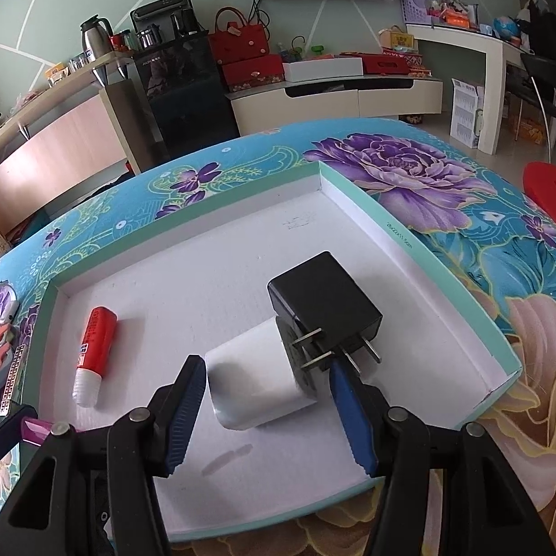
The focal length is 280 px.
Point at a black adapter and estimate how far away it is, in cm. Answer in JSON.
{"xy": [333, 317], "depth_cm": 13.3}
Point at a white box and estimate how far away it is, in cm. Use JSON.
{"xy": [312, 69], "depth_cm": 102.9}
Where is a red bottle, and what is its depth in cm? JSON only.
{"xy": [102, 323], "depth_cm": 17.7}
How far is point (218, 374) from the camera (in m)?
0.110
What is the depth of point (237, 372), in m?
0.106
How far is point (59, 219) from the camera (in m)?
0.364
